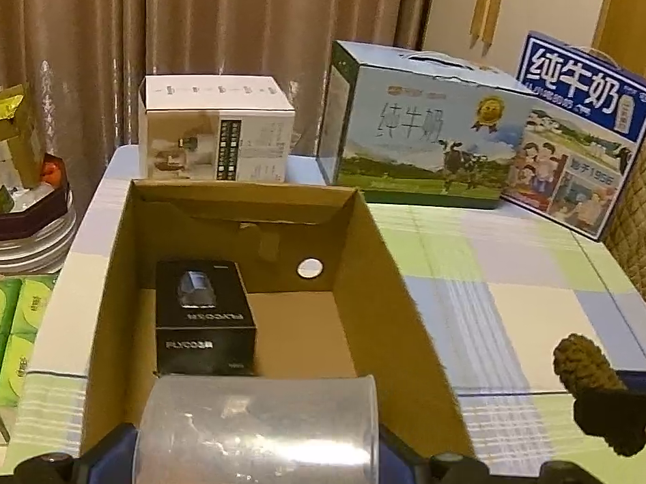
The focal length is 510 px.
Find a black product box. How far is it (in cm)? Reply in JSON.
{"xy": [205, 317], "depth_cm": 40.8}
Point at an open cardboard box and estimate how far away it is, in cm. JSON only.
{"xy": [403, 314], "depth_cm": 36.6}
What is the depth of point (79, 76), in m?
1.45
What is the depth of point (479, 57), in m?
1.01
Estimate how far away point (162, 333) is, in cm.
39.0
